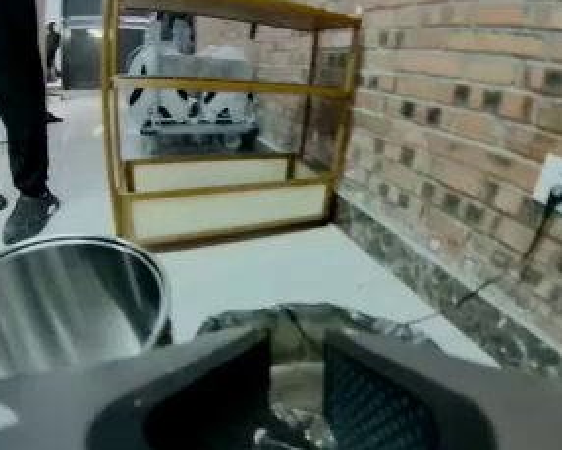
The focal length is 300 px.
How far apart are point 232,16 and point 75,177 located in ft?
3.29

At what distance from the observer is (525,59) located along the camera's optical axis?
15.76 inches

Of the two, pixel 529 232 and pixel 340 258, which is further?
pixel 340 258

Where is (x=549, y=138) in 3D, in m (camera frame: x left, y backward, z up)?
(-0.478, -0.400, 0.142)

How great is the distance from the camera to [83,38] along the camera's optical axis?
412.9cm

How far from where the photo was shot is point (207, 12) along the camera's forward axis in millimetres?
725

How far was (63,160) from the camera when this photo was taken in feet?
4.58

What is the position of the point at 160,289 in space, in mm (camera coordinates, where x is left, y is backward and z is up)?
(119, -283, -65)

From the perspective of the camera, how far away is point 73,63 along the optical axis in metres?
4.23

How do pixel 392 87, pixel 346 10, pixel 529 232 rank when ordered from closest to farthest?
1. pixel 529 232
2. pixel 392 87
3. pixel 346 10

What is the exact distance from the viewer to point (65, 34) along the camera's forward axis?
12.966ft

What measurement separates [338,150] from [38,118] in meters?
0.96

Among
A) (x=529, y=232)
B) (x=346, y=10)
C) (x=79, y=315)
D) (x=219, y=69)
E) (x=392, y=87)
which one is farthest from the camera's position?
(x=219, y=69)

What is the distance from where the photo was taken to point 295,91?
0.73 metres

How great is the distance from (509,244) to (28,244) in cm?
78.5

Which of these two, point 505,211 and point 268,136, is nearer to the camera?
point 505,211

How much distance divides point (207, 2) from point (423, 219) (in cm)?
78.0

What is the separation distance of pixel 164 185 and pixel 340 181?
0.61 metres

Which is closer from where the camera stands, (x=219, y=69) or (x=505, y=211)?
(x=505, y=211)

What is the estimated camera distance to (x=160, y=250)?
811mm

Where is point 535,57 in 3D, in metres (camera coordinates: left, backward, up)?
(-0.467, -0.383, 0.294)

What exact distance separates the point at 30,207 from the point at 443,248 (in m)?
1.26

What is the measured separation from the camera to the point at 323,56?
0.98 meters
